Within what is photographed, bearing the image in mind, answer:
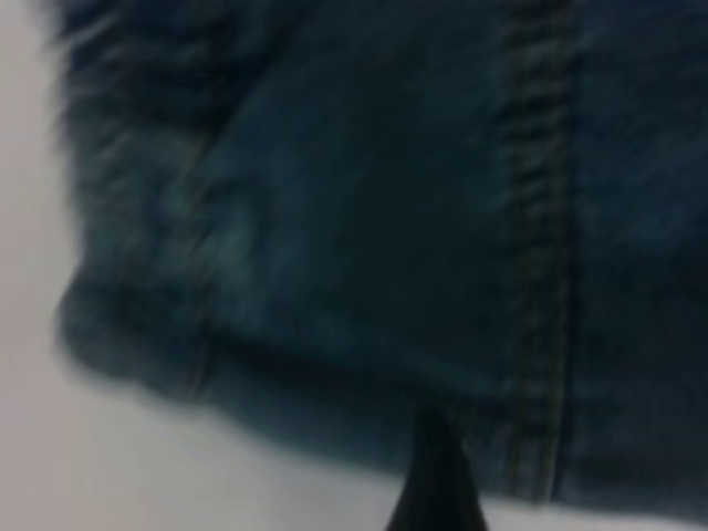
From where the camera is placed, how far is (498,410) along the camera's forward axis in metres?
0.197

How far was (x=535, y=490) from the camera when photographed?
0.641 ft
